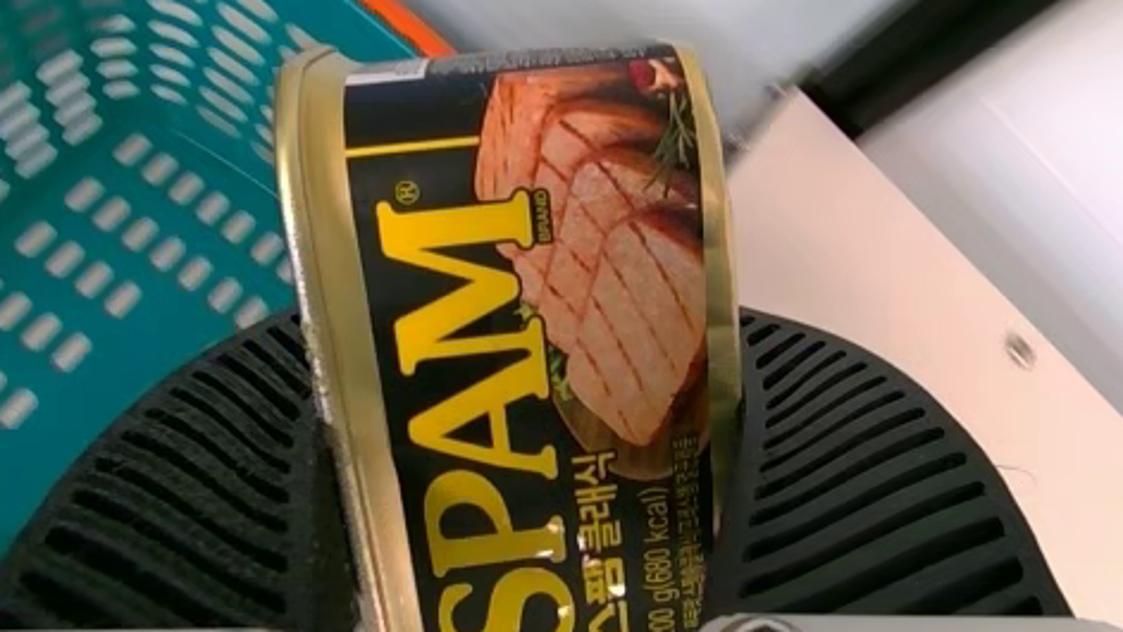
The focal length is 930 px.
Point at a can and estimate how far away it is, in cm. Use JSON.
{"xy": [509, 220], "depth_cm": 10.2}
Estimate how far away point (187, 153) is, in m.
0.54
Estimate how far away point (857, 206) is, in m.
0.44
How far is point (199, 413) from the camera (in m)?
0.10
